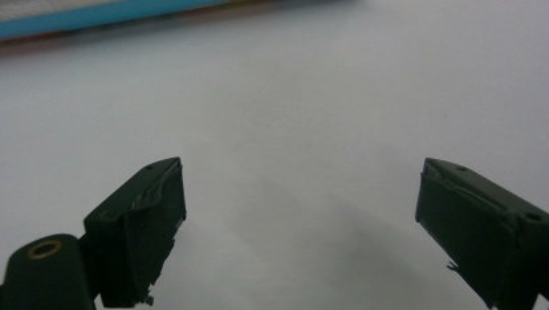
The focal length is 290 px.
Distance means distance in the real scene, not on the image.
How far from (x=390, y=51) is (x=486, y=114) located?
0.200ft

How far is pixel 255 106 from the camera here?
0.150m

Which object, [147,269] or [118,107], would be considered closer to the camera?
[147,269]

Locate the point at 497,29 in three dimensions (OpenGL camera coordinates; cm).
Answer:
(13.7, 7.7, -17.5)

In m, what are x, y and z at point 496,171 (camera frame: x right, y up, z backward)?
(0.106, -0.008, -0.136)

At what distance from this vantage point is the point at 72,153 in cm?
14.0

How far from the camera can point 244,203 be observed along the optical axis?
12.9cm

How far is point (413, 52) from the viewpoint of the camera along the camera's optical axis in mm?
166

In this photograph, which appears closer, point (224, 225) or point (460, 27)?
point (224, 225)

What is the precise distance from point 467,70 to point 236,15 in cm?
13.9

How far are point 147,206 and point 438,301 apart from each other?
0.114 meters

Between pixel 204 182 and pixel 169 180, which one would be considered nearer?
pixel 169 180

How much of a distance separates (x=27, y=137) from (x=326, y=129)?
0.150m

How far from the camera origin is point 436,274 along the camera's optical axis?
0.383ft

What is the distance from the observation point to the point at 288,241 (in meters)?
0.122

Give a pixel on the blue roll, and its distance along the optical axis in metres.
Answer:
[108, 13], 0.159 metres

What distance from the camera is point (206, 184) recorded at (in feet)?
0.437

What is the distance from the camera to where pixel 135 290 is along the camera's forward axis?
0.216 ft
